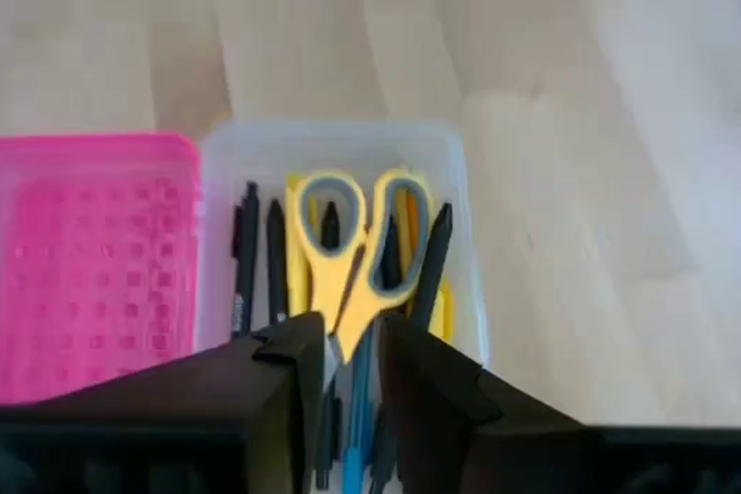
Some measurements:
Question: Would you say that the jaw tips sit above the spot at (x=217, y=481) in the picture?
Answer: yes

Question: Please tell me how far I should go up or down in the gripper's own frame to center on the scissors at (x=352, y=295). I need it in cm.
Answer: down by 3.7

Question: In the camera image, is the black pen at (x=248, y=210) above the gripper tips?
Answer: yes

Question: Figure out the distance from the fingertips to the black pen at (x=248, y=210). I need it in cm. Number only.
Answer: 14.6

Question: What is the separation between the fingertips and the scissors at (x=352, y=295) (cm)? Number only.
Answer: 10.9

